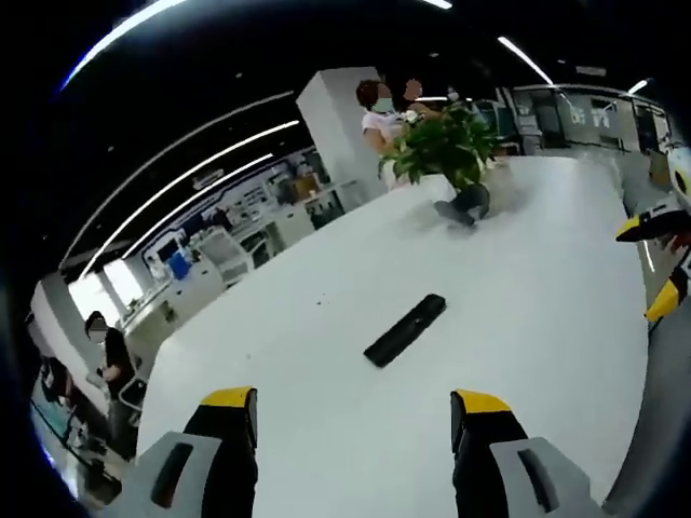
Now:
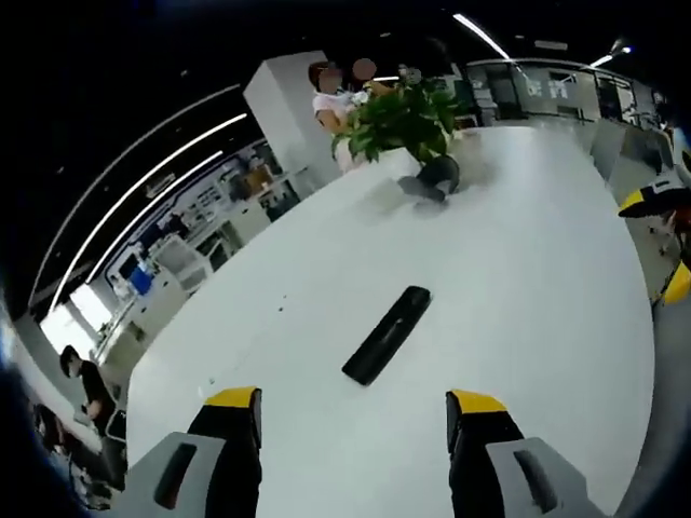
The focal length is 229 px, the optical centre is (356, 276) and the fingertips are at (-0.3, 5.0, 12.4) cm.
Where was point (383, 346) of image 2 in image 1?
[401, 338]
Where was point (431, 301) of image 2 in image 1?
[446, 308]
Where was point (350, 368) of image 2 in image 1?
[371, 352]
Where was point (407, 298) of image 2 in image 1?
[426, 303]
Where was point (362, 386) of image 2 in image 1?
[378, 368]
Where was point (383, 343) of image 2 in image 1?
[401, 336]
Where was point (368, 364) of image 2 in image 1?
[386, 350]
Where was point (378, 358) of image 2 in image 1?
[395, 347]
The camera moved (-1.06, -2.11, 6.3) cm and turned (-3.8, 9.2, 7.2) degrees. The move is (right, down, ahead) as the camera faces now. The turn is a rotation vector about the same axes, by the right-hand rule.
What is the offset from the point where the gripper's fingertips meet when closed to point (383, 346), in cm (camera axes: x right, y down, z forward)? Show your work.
Same point in image 1: (401, 338)
Lens distortion: small
With the camera's turn undone = (401, 338) rotated by (3.8, -9.2, -7.2) degrees = (370, 317)
Disparity in y = 317 - 346 = -29 px
Pixels from centre = 317 - 276 = 41 px
Depth = (focal length · move down - pixels from centre · move ahead) / disparity = (229 · (-2.11) - 41 · 6.3) / (-29) = (-483.19 - 258.3) / (-29) = -741.49 / (-29) = 25.6 cm
Right of the camera ≈ 3.1 cm
Down from the camera ≈ 8.2 cm
From the fingertips = (right, down, depth) - fingertips = (3.1, 8.2, 25.6) - (-0.3, 5.0, 12.4) = (3.4, 3.2, 13.2) cm
Is that point where the fingertips would close? no
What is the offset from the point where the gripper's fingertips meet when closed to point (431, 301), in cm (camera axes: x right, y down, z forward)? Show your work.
Same point in image 1: (446, 308)
Lens distortion: too large to triangulate
Depth by eye ≈ 29.6 cm
Right of the camera ≈ 10.0 cm
Down from the camera ≈ 3.4 cm
From the fingertips = (right, down, depth) - fingertips = (10.0, 3.4, 29.6) - (-0.3, 5.0, 12.4) = (10.3, -1.6, 17.2) cm
Is that point where the fingertips would close? no
